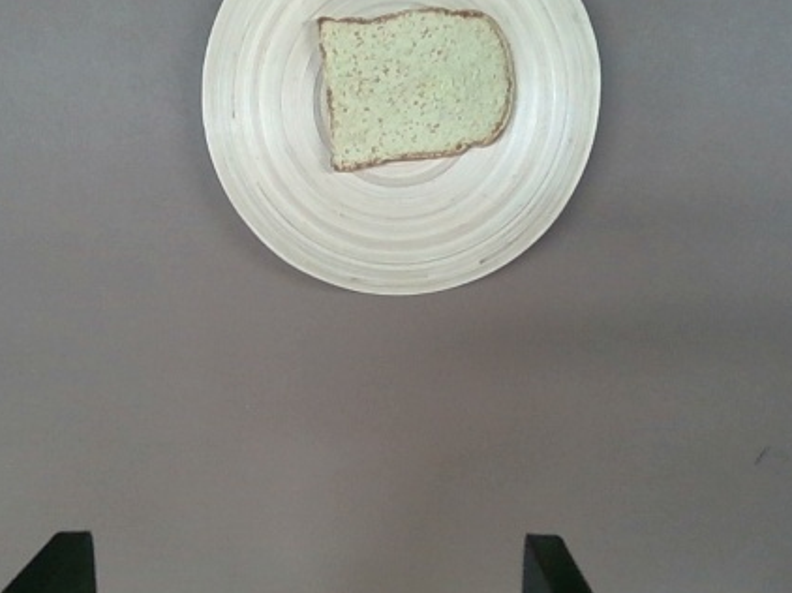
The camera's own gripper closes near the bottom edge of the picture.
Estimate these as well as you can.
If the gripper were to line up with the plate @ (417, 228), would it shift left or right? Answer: right
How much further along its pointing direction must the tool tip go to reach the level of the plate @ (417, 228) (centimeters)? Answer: 43.4 cm
